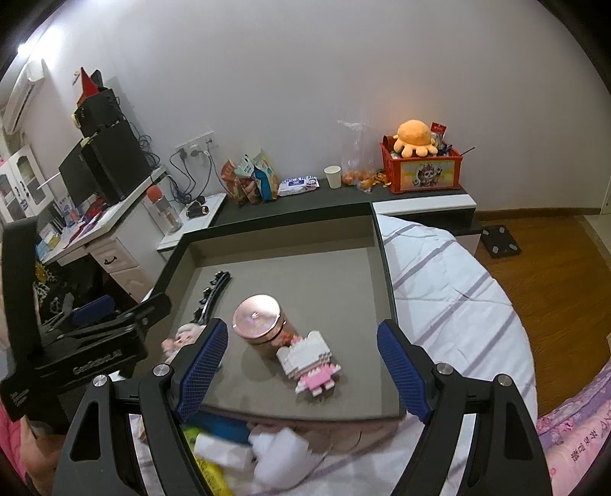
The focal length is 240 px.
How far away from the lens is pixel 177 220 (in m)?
1.066

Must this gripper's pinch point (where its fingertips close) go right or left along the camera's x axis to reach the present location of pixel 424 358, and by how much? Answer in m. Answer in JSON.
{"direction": "right", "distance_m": 0.047}

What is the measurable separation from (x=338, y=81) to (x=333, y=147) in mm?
326

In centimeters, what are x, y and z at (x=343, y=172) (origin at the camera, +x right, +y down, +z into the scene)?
(19.4, -40.7, 100.9)

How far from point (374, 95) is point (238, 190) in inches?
30.60

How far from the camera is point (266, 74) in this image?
775 millimetres

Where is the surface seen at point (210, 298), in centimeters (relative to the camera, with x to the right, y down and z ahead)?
(-11.7, 4.8, 28.7)

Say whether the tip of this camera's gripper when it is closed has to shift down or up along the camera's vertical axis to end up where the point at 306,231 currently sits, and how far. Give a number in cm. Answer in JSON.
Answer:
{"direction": "up", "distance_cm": 7.6}

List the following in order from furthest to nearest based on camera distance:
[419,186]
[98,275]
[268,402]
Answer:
1. [98,275]
2. [419,186]
3. [268,402]

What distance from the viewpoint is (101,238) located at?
0.772 m

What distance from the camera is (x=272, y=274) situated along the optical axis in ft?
1.009

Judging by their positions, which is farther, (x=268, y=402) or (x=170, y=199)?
(x=170, y=199)

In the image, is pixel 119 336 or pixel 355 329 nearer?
pixel 119 336

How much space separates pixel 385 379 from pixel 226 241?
0.900 ft

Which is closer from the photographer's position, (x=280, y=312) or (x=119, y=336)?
(x=119, y=336)

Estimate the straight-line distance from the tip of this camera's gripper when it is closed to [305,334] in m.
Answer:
0.113

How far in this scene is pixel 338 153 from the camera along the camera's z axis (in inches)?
40.43

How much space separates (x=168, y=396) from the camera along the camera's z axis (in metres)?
0.062

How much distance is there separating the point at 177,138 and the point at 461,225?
144.1 cm

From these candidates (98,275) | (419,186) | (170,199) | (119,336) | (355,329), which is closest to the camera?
(119,336)

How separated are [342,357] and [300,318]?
0.065m

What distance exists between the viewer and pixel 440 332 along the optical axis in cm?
19.6

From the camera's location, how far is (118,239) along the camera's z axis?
79.1 cm

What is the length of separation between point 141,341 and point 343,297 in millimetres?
204

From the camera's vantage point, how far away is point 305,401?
0.186m

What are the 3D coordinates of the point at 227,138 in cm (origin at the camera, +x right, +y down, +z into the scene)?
(-36.3, -60.2, 100.2)

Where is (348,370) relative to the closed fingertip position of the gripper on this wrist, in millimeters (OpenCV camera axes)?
(42, 64, 69)
